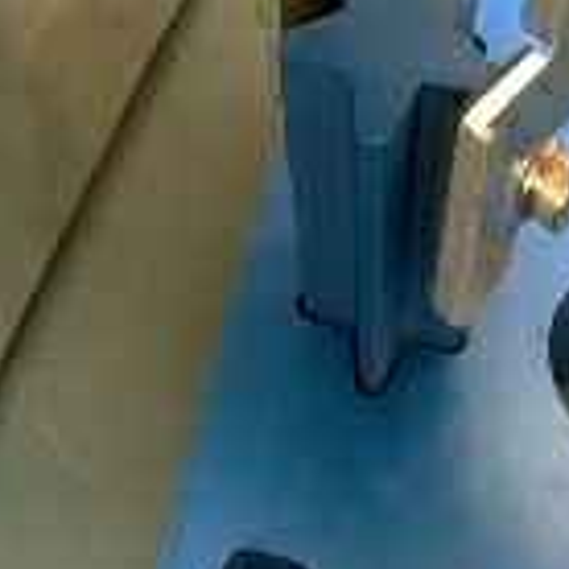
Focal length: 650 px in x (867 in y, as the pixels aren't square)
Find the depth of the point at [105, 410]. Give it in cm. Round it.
23 centimeters.
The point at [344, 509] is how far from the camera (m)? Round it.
0.15 meters.
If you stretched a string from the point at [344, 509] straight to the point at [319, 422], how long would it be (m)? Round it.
0.02 meters.
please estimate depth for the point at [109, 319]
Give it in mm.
245 millimeters.
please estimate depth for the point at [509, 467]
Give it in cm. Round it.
15 centimeters.
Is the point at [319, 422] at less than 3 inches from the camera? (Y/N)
N.
